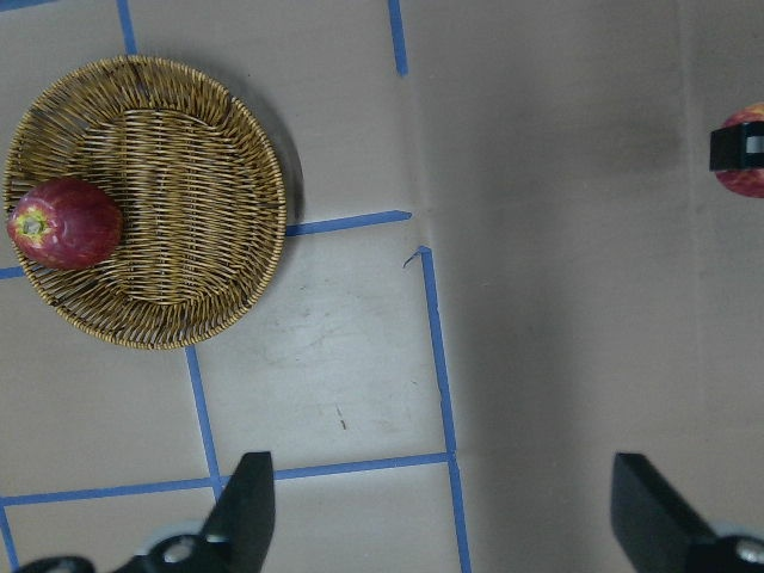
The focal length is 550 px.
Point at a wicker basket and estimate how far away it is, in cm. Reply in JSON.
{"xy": [139, 125], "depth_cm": 48.8}
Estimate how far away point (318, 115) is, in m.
0.490
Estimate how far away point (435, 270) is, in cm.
50.3
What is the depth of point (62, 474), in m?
0.547
